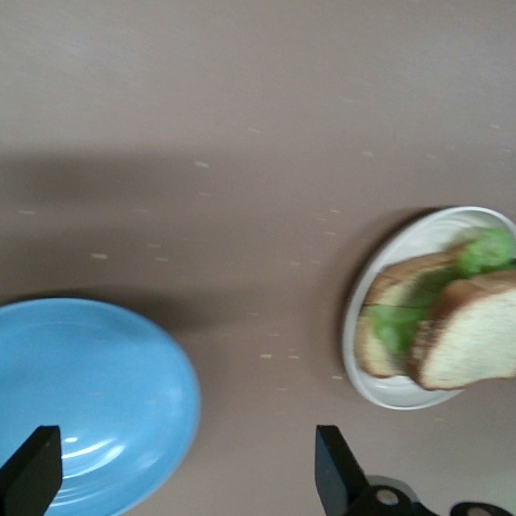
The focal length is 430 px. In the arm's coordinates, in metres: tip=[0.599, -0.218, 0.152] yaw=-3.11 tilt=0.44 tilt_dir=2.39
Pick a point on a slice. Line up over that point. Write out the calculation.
Slice: pixel (484, 325)
Going straight down, the gripper lands at: (129, 277)
Offset right in the picture ≈ 0.260 m
Offset up in the picture ≈ -0.052 m
Picture right, in the arm's axes = (cos(yaw), sin(yaw)) = (cos(-3.11), sin(-3.11)) = (-1.000, -0.032)
Picture up, in the arm's axes = (-sin(yaw), cos(yaw)) = (0.032, -1.000)
Move = offset right × picture right + offset up × picture up = 0.260 × (-1.000, -0.032) + (-0.052) × (0.032, -1.000) = (-0.262, 0.044) m
New position = tip + move = (0.599, -0.218) + (-0.262, 0.044) = (0.337, -0.174) m
Length of the move = √((-0.262)² + 0.044²) = 0.266 m
Lined up before moving (within 0.02 m)? 0.266 ≥ 0.02, so no
